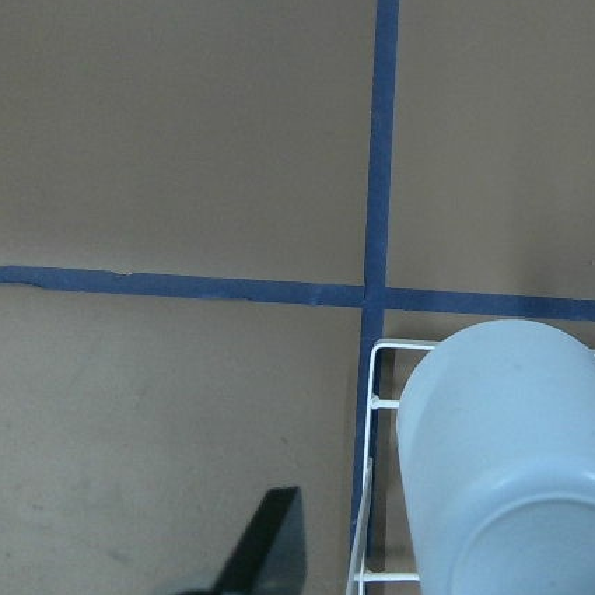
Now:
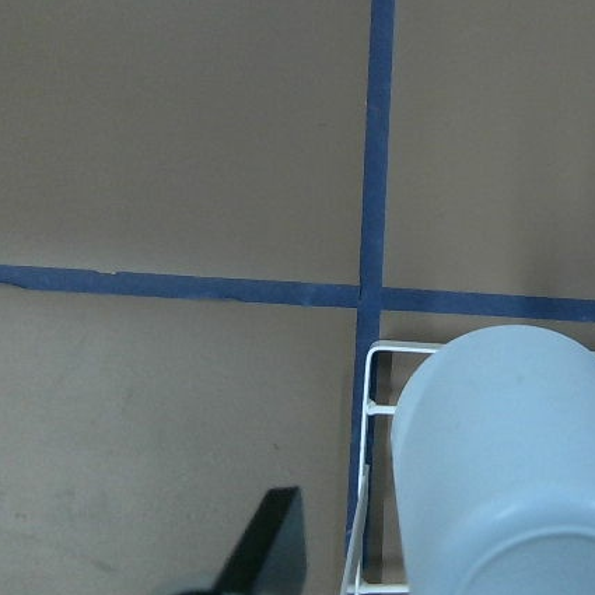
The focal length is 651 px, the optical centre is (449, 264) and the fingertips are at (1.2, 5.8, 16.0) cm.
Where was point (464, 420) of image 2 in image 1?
[466, 403]
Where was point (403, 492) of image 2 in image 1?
[409, 472]
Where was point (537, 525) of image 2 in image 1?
[533, 492]
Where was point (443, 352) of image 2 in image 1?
[444, 345]
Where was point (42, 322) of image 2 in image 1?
[61, 321]
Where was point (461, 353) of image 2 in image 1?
[461, 345]
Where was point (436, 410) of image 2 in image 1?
[438, 397]
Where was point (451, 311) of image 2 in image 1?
[451, 310]
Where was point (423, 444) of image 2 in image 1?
[427, 426]
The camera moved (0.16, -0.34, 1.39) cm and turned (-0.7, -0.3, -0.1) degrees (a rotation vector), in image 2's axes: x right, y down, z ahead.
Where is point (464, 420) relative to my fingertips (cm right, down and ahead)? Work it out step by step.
In image 1: (466, 403)
Lens distortion: small
Without the rotation = (466, 403) rotated by (0.7, 0.3, 0.1) degrees = (469, 395)
Shift in y = 395 - 420 = -25 px
Pixels from centre = 395 - 264 = 131 px
Depth = (focal length * move down - pixels from centre * move ahead) / shift = (651 * (-0.34) - 131 * 1.39) / (-25) = (-221.34 - 182.09) / (-25) = -403.43 / (-25) = 16.1 cm
Right of the camera = (x - centre x) * depth / focal length = (464 - 449) * 16.1 / 651 = 0.4 cm
Down from the camera = (y - centre y) * depth / focal length = (420 - 264) * 16.1 / 651 = 3.9 cm
From the fingertips = (right, down, depth) - fingertips = (0.4, 3.9, 16.1) - (1.2, 5.8, 16.0) = (-0.8, -1.9, 0.1) cm
Between the fingers? no
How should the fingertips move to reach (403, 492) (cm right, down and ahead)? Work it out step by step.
In image 1: (409, 472)
Lens distortion: small
Without the rotation = (409, 472) rotated by (0.7, 0.3, 0.1) degrees = (412, 463)
Shift in y = 463 - 492 = -29 px
Pixels from centre = 463 - 264 = 199 px
Depth = (focal length * move down - pixels from centre * move ahead) / shift = (651 * (-0.34) - 199 * 1.39) / (-29) = (-221.34 - 276.61) / (-29) = -497.95 / (-29) = 17.2 cm
Right of the camera = (x - centre x) * depth / focal length = (403 - 449) * 17.2 / 651 = -1.2 cm
Down from the camera = (y - centre y) * depth / focal length = (492 - 264) * 17.2 / 651 = 6.0 cm
From the fingertips = (right, down, depth) - fingertips = (-1.2, 6.0, 17.2) - (1.2, 5.8, 16.0) = (-2.4, 0.2, 1.2) cm
Between the fingers? maybe
